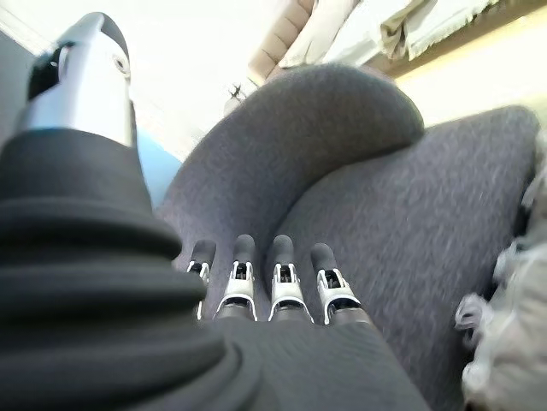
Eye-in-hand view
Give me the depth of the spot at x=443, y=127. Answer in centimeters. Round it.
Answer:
54 cm.
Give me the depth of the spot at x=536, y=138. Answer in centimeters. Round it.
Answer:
41 cm.
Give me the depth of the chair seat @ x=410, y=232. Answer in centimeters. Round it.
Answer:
43 cm.
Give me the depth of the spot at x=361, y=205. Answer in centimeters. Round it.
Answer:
56 cm.
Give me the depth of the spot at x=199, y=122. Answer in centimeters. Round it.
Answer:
190 cm.
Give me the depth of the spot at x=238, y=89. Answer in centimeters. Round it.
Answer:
195 cm.
